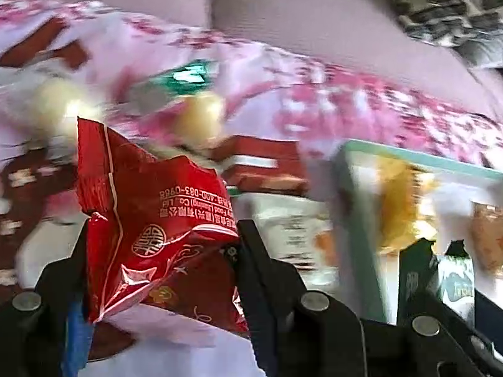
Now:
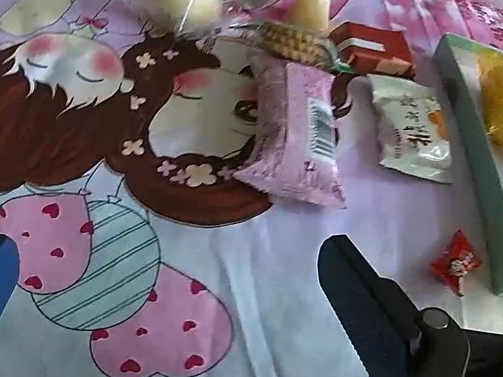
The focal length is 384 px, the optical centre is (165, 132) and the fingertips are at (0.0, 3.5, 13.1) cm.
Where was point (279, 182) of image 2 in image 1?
[141, 322]
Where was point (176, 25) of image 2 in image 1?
[50, 141]
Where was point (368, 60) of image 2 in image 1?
[254, 179]
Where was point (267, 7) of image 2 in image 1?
[155, 113]
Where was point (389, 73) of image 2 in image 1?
[277, 190]
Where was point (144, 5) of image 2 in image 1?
[22, 117]
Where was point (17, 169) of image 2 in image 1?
out of view
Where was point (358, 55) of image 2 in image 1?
[243, 174]
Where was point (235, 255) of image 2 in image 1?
out of view
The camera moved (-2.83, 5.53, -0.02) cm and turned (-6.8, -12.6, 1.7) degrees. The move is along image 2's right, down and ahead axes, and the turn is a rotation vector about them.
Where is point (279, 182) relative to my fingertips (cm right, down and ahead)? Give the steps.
Match in image 1: (141, 322)
Lens distortion: too large to triangulate
Depth by eye ≈ 20.4 cm
Right of the camera ≈ 6.3 cm
Down from the camera ≈ 2.7 cm
From the fingertips = (right, down, depth) - fingertips = (6.3, 2.7, 20.4) - (0.0, 3.5, 13.1) = (6.3, -0.8, 7.3) cm
Between the fingers? no
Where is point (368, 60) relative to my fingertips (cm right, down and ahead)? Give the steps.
Match in image 1: (254, 179)
Lens distortion: too large to triangulate
Depth by eye ≈ 26.1 cm
Right of the camera ≈ 15.5 cm
Down from the camera ≈ -5.6 cm
From the fingertips = (right, down, depth) - fingertips = (15.5, -5.6, 26.1) - (0.0, 3.5, 13.1) = (15.5, -9.1, 13.0) cm
Between the fingers? no
